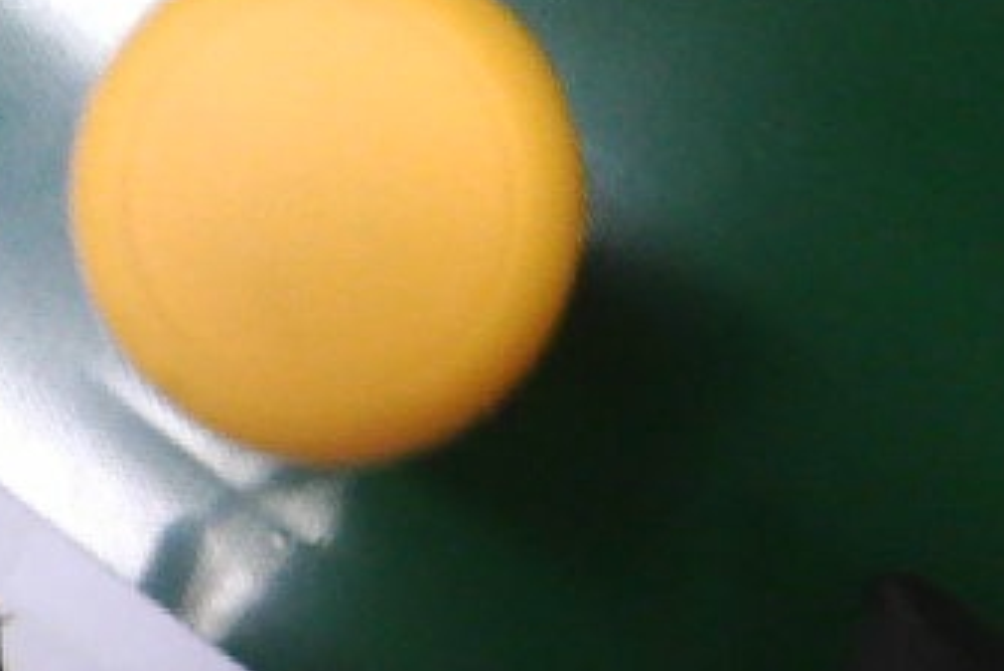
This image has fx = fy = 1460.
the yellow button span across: 35 mm.
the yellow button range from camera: 96 mm.
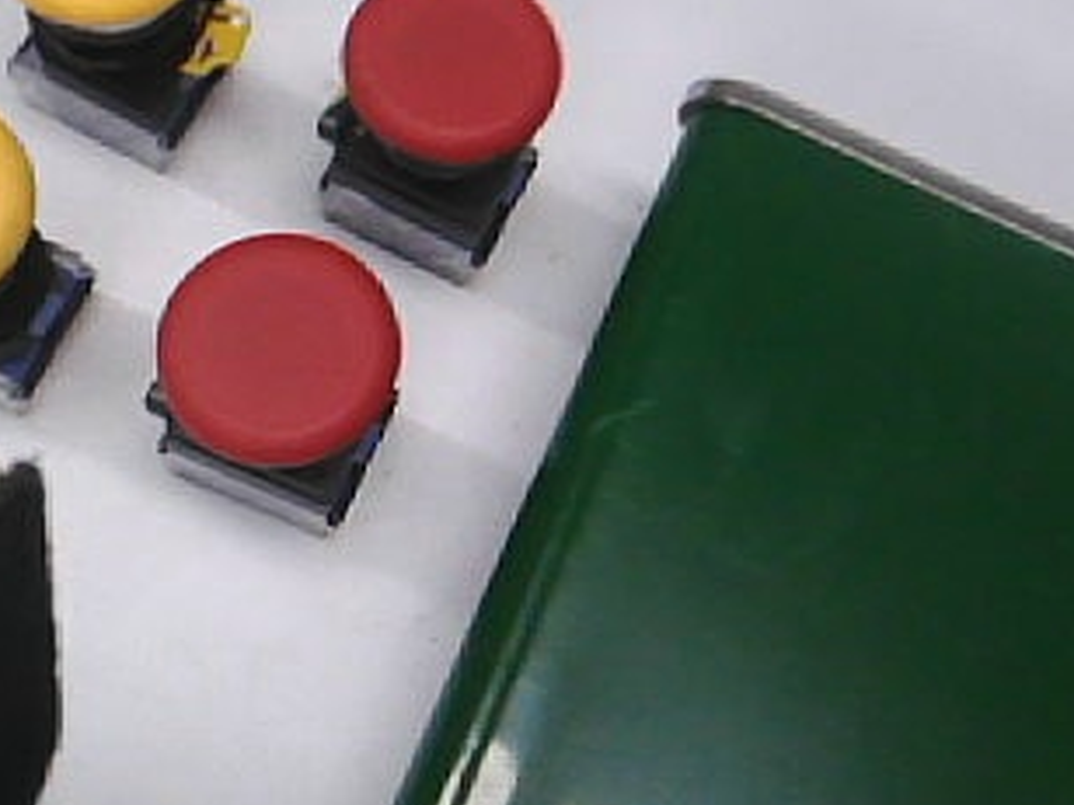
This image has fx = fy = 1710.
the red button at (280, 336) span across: 37 mm.
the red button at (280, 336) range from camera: 269 mm.
